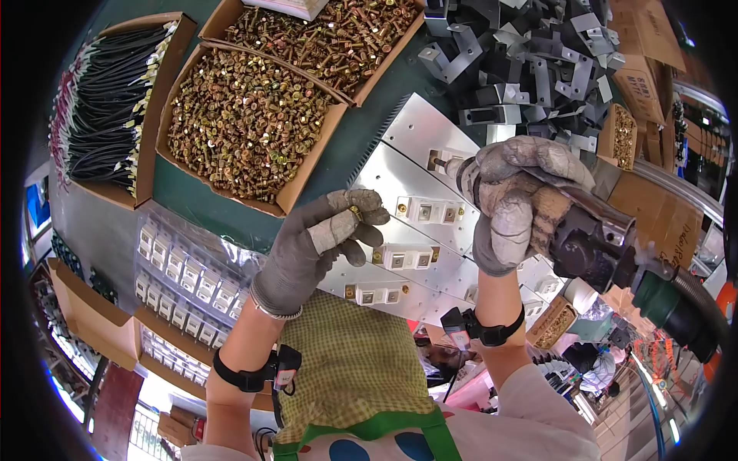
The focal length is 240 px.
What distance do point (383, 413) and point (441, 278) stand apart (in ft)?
0.693

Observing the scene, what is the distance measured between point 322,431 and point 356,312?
0.349 metres

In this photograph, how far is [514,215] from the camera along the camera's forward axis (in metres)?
0.106

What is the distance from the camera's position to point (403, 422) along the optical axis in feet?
0.589

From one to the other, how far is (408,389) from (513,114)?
481 millimetres

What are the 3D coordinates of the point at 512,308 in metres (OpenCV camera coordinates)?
(0.157, 0.095, 0.244)

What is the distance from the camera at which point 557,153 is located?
9.4 cm

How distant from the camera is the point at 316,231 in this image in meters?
0.180

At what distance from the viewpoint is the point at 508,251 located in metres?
0.115

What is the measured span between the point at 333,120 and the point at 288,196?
0.096m

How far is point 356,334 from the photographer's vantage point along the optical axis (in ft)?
1.487

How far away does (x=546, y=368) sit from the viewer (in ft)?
2.014

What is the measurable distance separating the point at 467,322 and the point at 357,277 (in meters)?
0.166

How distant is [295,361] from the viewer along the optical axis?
0.251 metres

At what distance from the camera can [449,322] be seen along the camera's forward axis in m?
0.285

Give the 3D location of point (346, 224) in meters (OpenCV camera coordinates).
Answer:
(-0.029, -0.004, 0.188)

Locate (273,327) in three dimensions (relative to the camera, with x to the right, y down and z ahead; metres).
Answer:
(-0.110, 0.098, 0.207)
